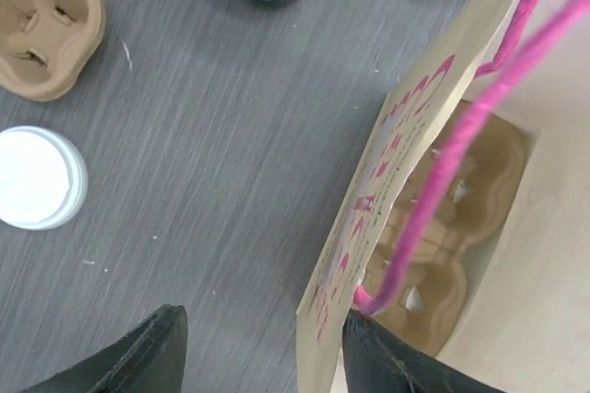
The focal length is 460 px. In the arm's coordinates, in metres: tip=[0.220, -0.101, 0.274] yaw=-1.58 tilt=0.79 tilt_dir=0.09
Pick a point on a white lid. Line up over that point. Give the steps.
White lid: pixel (29, 171)
Spot straight below the gripper: (295, 254)
Gap right in the image ≈ -0.223 m
Gap up in the image ≈ 0.071 m
Image right, in the arm's axes = (cos(yaw), sin(yaw)) = (cos(-1.58), sin(-1.58)) = (-0.009, -1.000)
Image up, in the arm's axes = (-sin(yaw), cos(yaw)) = (1.000, -0.009)
Move = gap right × image right + gap up × image up = -0.223 × (-0.009, -1.000) + 0.071 × (1.000, -0.009) = (0.073, 0.222) m
Target = tip + move = (0.220, -0.101) + (0.073, 0.222) = (0.293, 0.121) m
Distance to move = √(0.073² + 0.222²) = 0.234 m
Lined up already (within 0.02 m)? 0.234 ≥ 0.02, so no
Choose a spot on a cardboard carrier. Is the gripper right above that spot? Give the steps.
Cardboard carrier: pixel (29, 30)
Spot straight below the gripper: (295, 254)
Gap right in the image ≈ -0.222 m
Gap up in the image ≈ 0.188 m
Image right, in the arm's axes = (cos(yaw), sin(yaw)) = (cos(-1.58), sin(-1.58)) = (-0.009, -1.000)
Image up, in the arm's axes = (-sin(yaw), cos(yaw)) = (1.000, -0.009)
Move = gap right × image right + gap up × image up = -0.222 × (-0.009, -1.000) + 0.188 × (1.000, -0.009) = (0.190, 0.220) m
Target = tip + move = (0.220, -0.101) + (0.190, 0.220) = (0.410, 0.119) m
Distance to move = √(0.190² + 0.220²) = 0.291 m
Lined up (within 0.02 m)? 0.291 ≥ 0.02, so no
